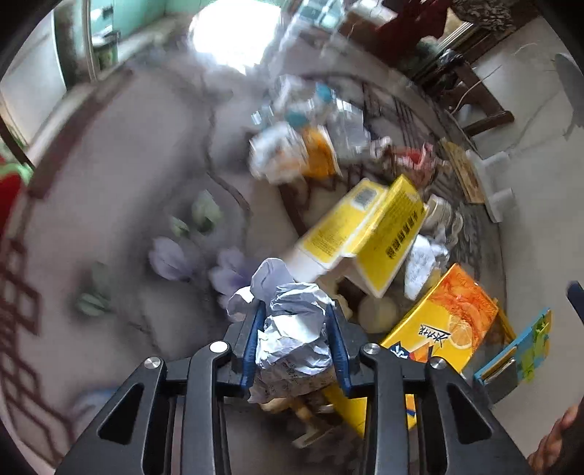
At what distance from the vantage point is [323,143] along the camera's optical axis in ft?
0.497

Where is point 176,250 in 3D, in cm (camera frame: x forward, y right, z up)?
(14.8, -8.4, -0.3)

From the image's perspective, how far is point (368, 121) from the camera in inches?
10.83

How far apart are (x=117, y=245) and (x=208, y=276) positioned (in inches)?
3.02

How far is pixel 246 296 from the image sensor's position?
126mm

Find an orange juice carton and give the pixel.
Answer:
(449, 321)

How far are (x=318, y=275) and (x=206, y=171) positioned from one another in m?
0.124

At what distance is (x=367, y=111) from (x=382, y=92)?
118 mm

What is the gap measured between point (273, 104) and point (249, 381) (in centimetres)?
21.4

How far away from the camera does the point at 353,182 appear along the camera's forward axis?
0.720 ft

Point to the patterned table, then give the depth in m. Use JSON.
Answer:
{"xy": [109, 204], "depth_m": 0.132}

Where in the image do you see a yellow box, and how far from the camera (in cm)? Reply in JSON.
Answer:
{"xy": [365, 226], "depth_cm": 14.0}

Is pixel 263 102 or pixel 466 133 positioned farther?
pixel 466 133

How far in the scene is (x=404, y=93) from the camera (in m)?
0.381

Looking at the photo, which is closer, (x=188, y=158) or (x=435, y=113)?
(x=188, y=158)

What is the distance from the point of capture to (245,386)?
6.6 cm

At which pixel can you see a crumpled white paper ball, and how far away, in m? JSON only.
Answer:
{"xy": [292, 325], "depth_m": 0.103}

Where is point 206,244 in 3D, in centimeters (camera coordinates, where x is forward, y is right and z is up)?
(15.7, -6.3, 0.2)

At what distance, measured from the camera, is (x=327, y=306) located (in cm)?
11.3

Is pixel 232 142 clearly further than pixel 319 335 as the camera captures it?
Yes

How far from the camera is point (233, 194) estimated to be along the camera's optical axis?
0.175 meters
